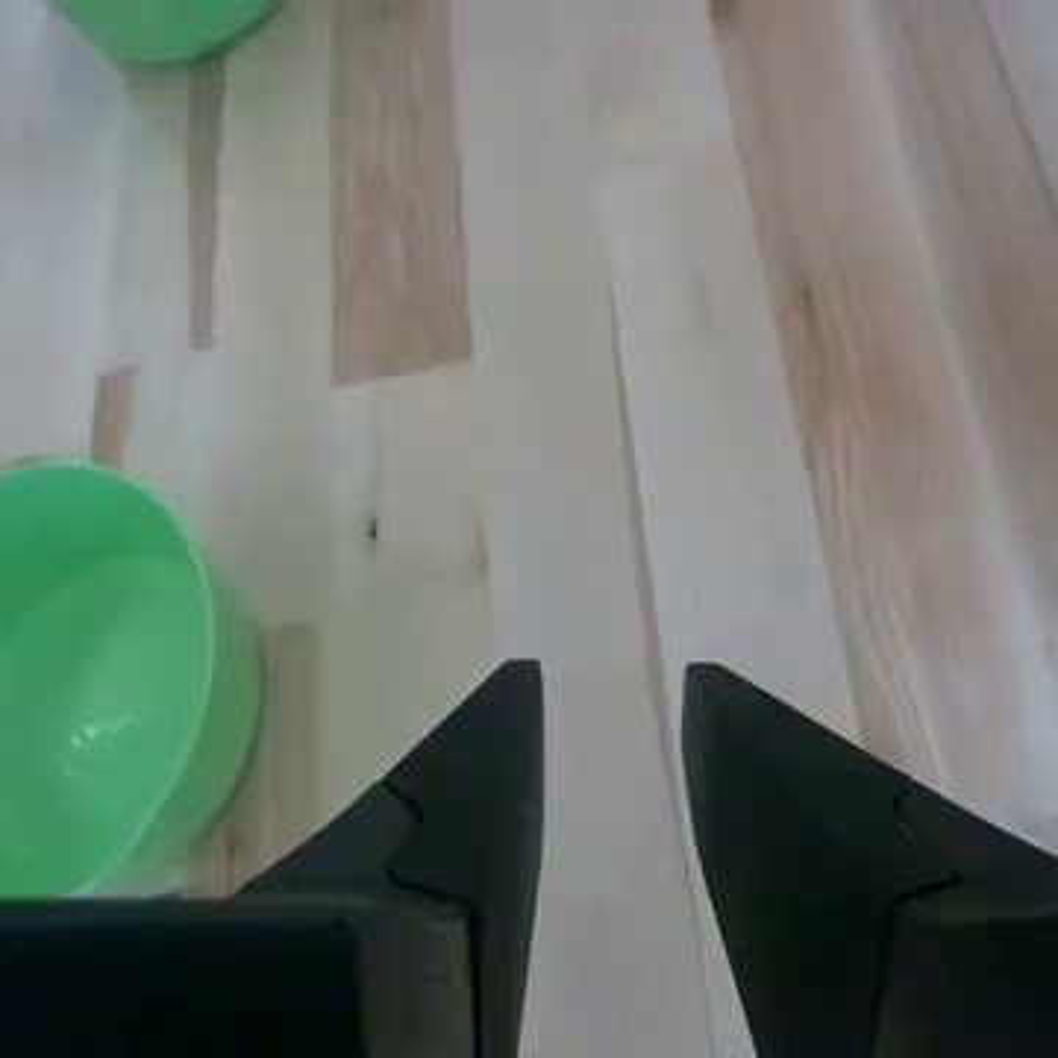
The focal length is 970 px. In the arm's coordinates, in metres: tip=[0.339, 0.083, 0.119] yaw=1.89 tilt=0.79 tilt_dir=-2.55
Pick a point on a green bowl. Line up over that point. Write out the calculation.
Green bowl: at (19, 692)
Where the gripper would land: (713, 825)
Gap right in the image ≈ -0.203 m
Gap up in the image ≈ 0.044 m
Image right, in the arm's axes = (cos(yaw), sin(yaw)) = (cos(1.89), sin(1.89)) = (-0.314, 0.949)
Image up, in the arm's axes = (-sin(yaw), cos(yaw)) = (-0.949, -0.314)
Move = gap right × image right + gap up × image up = -0.203 × (-0.314, 0.949) + 0.044 × (-0.949, -0.314) = (0.022, -0.206) m
Goal = tip + move = (0.339, 0.083) + (0.022, -0.206) = (0.361, -0.123) m
Length of the move = √(0.022² + (-0.206)²) = 0.207 m
Lined up before moving (within 0.02 m)? 0.207 ≥ 0.02, so no
